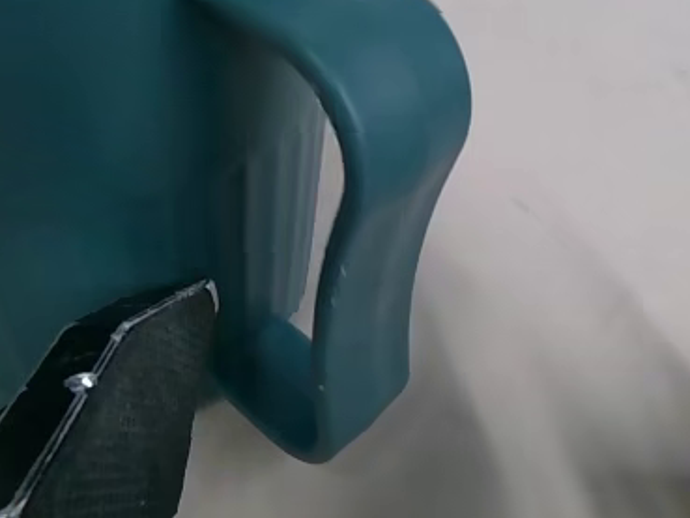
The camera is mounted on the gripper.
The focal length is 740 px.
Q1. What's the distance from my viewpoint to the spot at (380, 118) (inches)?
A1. 2.7

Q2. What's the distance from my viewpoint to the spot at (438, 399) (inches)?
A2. 5.0

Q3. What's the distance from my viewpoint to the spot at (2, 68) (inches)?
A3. 2.8

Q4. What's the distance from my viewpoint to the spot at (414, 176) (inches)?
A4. 2.9

